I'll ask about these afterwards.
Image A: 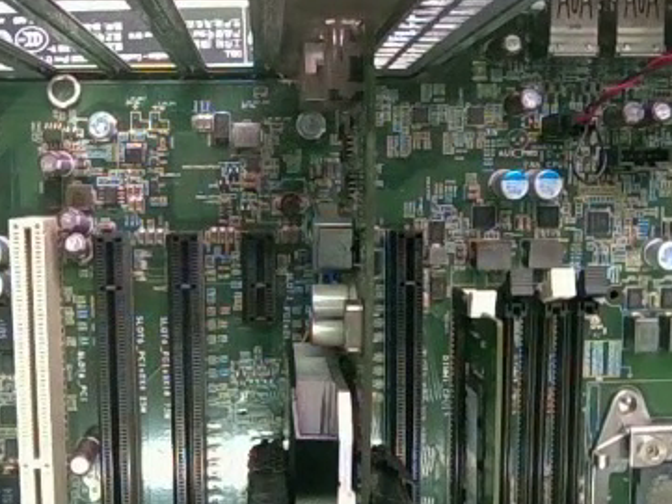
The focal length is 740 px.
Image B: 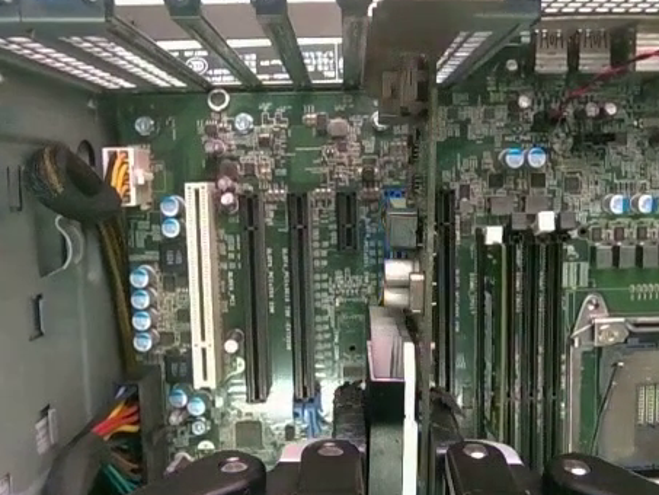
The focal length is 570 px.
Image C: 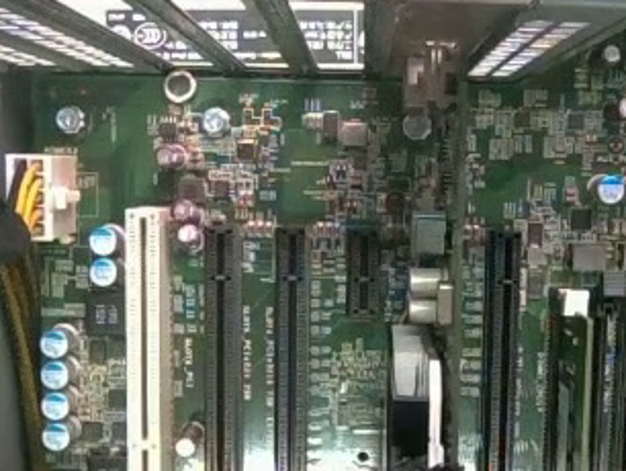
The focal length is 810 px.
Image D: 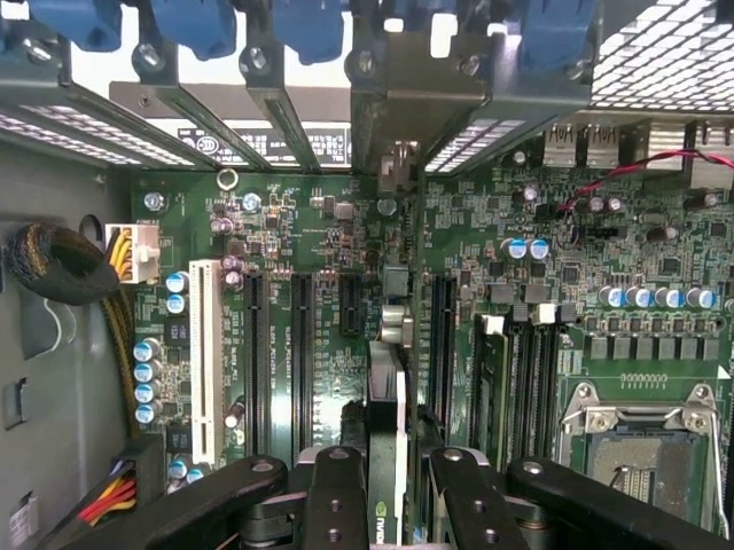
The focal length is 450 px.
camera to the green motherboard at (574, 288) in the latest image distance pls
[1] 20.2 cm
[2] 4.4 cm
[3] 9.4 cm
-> 1
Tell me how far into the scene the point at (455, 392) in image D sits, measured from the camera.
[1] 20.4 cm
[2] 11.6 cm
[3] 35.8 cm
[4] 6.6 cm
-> 1
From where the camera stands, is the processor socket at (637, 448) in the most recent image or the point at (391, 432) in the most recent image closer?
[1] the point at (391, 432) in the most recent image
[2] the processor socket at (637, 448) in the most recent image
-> 1
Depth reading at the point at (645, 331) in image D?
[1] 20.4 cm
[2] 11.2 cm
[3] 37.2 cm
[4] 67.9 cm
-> 1
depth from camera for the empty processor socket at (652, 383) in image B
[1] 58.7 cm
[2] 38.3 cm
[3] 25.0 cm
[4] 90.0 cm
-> 3
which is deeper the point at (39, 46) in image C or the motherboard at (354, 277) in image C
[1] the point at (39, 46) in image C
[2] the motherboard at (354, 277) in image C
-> 2
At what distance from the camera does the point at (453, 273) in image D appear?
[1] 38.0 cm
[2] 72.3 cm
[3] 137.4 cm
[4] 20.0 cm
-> 4
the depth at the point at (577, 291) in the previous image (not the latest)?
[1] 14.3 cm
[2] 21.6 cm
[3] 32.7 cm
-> 2
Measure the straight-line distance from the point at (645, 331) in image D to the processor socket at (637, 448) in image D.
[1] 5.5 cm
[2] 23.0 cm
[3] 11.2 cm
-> 1
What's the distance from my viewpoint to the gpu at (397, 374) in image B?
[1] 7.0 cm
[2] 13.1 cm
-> 2
